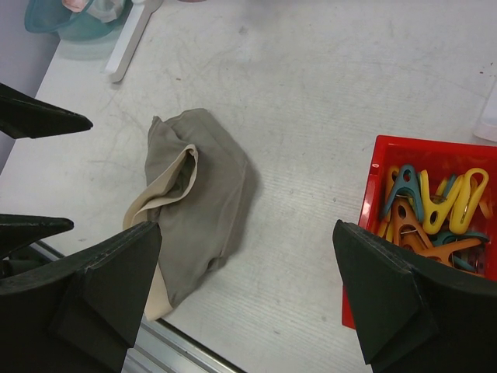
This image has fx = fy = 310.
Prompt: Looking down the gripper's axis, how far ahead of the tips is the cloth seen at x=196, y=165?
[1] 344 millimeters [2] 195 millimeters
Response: [2] 195 millimeters

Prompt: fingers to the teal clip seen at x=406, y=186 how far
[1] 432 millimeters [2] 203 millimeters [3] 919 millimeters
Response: [2] 203 millimeters

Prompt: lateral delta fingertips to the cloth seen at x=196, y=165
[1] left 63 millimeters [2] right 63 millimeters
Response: [1] left 63 millimeters

